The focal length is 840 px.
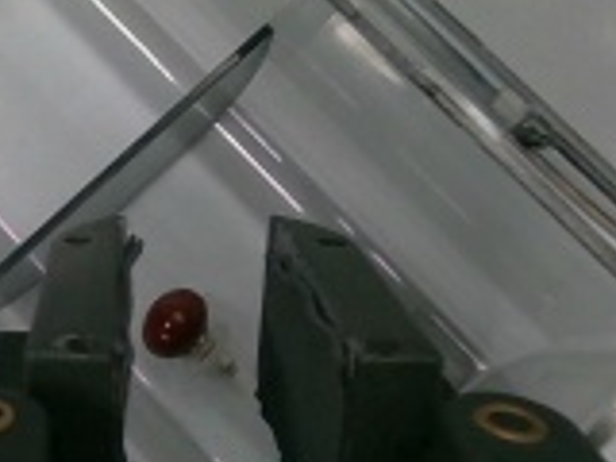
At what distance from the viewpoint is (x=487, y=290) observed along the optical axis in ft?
0.461

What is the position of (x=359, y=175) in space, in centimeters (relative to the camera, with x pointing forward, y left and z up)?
(14.0, -0.8, 0.9)

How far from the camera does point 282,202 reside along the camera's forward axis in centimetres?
13.9

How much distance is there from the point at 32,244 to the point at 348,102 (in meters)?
0.054

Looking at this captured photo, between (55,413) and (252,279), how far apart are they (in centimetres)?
7.0

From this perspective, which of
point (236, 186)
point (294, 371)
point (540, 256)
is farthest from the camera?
point (236, 186)

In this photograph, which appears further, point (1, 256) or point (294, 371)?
point (1, 256)

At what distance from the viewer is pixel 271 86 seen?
5.51 inches

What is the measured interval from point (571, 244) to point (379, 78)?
0.035 meters

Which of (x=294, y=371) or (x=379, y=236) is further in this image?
(x=379, y=236)

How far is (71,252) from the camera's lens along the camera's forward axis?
0.085 metres

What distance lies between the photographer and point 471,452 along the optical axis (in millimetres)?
68

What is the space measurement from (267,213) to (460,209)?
0.030 meters

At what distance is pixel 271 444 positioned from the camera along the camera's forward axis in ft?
0.436

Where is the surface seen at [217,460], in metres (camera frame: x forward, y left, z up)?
(0.131, 0.014, -0.036)

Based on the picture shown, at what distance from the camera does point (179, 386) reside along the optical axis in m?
0.132

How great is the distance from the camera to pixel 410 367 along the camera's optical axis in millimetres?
72

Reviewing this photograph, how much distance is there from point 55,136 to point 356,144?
1.94 inches

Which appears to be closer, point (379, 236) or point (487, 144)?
point (487, 144)

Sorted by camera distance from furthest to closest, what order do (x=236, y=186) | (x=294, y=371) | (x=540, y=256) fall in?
(x=236, y=186) > (x=540, y=256) > (x=294, y=371)

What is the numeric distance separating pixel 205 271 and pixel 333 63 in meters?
0.038

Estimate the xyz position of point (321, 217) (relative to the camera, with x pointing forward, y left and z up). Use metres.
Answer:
(0.139, -0.002, 0.002)

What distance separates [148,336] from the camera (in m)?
0.126
